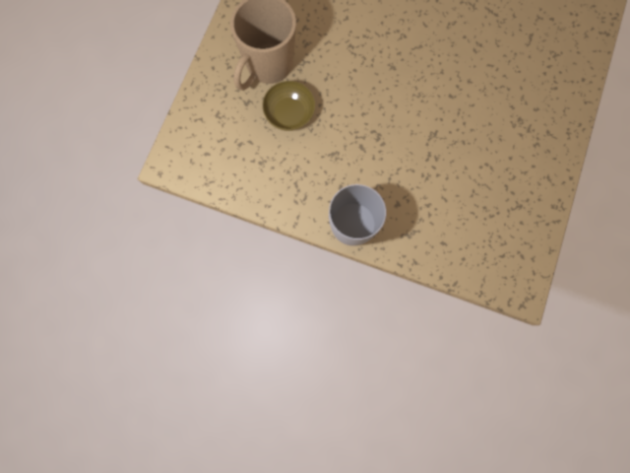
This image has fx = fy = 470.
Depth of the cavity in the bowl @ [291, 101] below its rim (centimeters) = 2.2 centimeters
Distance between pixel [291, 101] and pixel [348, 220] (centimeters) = 21.4 centimeters
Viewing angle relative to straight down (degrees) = 12°
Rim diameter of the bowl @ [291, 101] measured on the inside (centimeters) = 7.9 centimeters
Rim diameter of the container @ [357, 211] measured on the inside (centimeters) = 7.4 centimeters
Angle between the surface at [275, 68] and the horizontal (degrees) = 84°
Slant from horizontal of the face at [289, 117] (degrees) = 0°
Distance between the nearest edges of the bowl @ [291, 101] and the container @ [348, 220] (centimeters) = 13.0 centimeters
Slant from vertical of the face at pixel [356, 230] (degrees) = 90°
